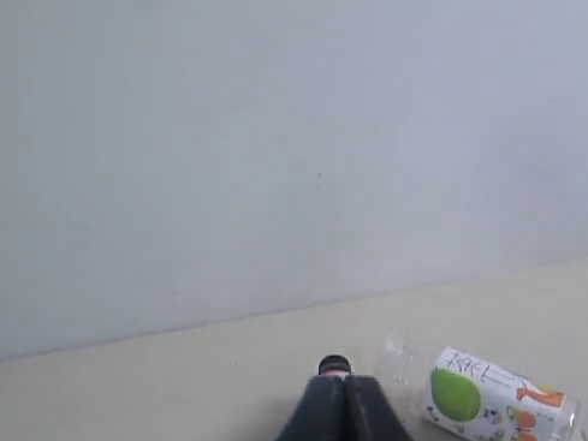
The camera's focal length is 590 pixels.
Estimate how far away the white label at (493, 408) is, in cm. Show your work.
True size ≈ 10.8 cm
Endpoints: (429, 382), (552, 433)
Size in the image = √((552 - 429)² + (433 - 382)²) = 133 px
Distance = focal length × true size / size in the image = 590 × 10.8 / 133 = 47.9 cm
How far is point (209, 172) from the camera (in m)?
0.565
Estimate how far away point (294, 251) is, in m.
0.655
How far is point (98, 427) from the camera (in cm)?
49.9
